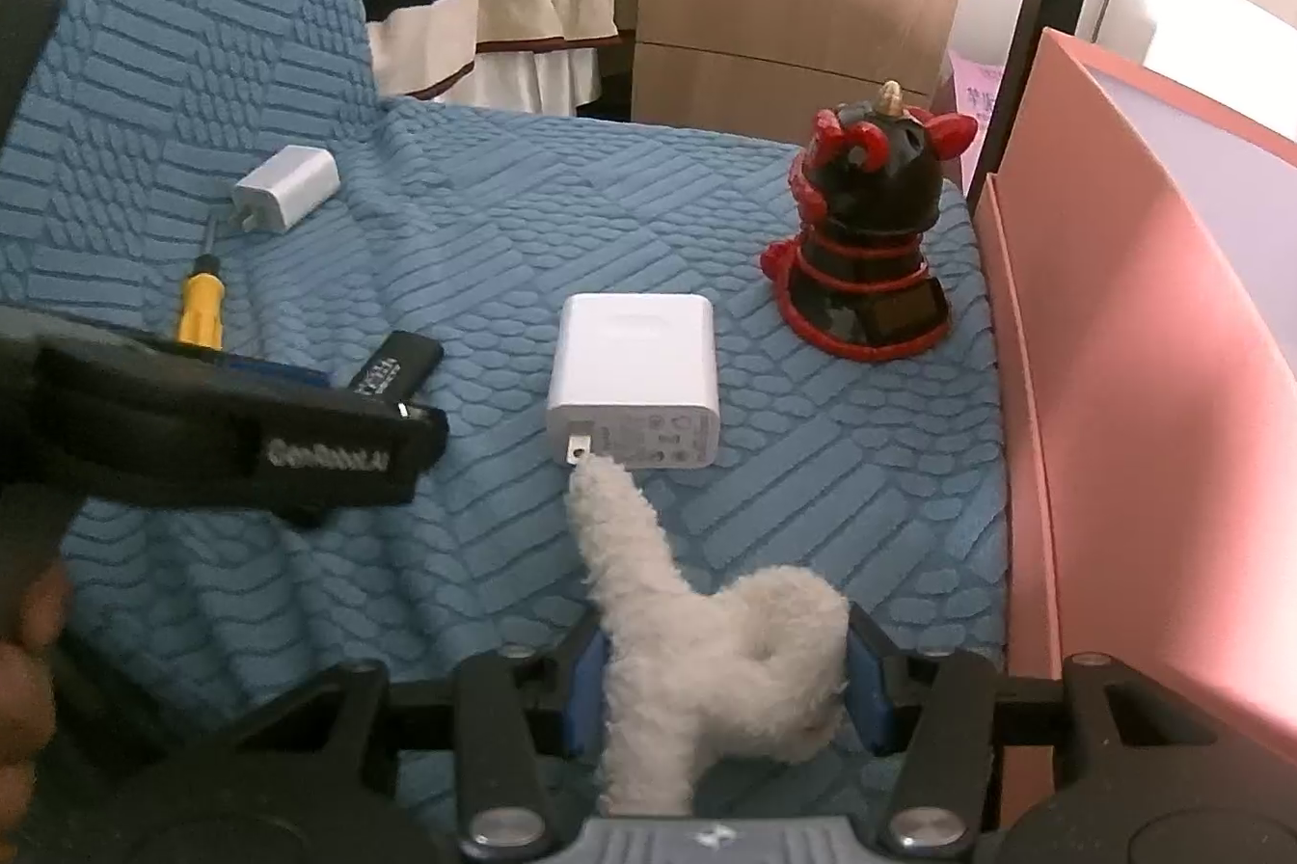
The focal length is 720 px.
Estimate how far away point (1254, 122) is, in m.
0.27
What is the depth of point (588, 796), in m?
0.14
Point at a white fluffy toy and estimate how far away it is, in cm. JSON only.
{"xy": [708, 654], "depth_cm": 13.1}
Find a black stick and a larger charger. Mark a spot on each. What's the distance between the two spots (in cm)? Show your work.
Black stick: at (394, 364), depth ≈ 23.4 cm
Larger charger: at (635, 393), depth ≈ 20.6 cm
Offset across the image ≈ 9.2 cm
Depth offset = 23.4 - 20.6 = 2.8 cm
Straight-line distance = √(offset across the image² + depth offset²) = √(9.2² + 2.8²) = 9.6 cm
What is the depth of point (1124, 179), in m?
0.18
